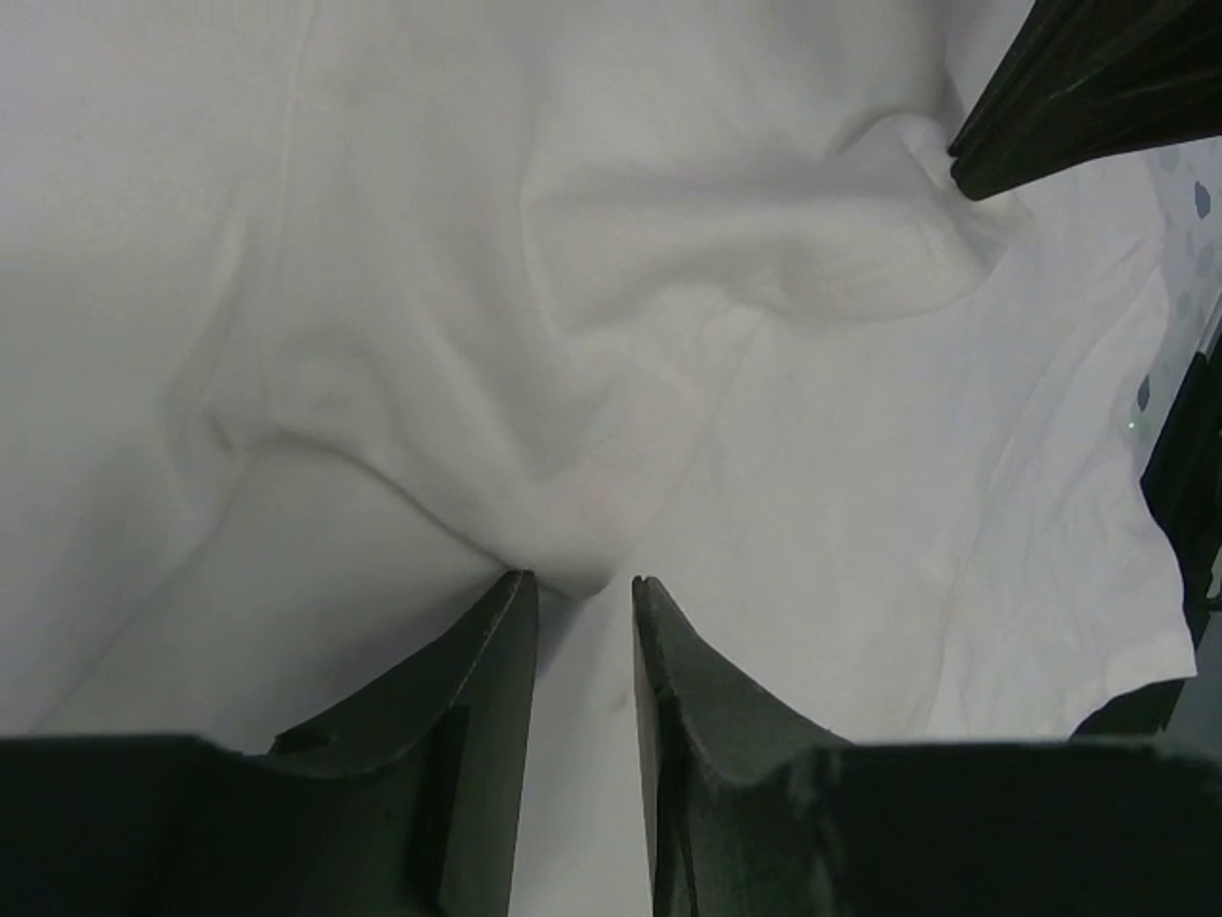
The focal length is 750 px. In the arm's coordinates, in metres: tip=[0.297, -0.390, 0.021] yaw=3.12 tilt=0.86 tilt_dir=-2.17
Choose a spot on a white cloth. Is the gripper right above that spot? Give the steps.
White cloth: at (401, 300)
Where the gripper would land: (559, 575)
Gap right in the image ≈ -0.031 m
Gap up in the image ≈ 0.054 m
Image right, in the arm's axes = (cos(yaw), sin(yaw)) = (cos(3.12), sin(3.12)) = (-1.000, 0.022)
Image up, in the arm's axes = (-sin(yaw), cos(yaw)) = (-0.022, -1.000)
Move = gap right × image right + gap up × image up = -0.031 × (-1.000, 0.022) + 0.054 × (-0.022, -1.000) = (0.030, -0.055) m
New position = tip + move = (0.297, -0.390) + (0.030, -0.055) = (0.327, -0.445) m
Length of the move = √(0.030² + (-0.055)²) = 0.063 m
Lined up (within 0.02 m)? 0.063 ≥ 0.02, so no
